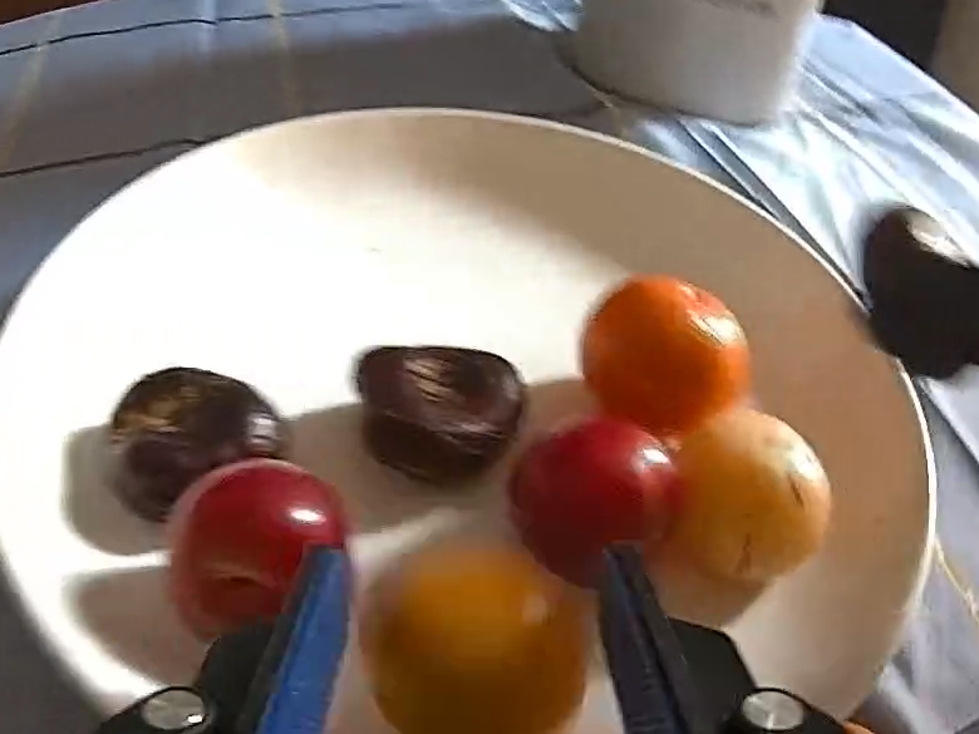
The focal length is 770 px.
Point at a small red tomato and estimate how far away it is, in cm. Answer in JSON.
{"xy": [241, 532], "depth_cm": 13.9}
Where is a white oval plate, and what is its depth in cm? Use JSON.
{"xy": [290, 249], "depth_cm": 26.1}
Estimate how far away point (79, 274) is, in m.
0.21
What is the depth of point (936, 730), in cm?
16.2
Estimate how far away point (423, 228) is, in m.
0.28
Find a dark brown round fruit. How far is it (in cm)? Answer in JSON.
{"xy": [443, 413], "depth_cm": 18.9}
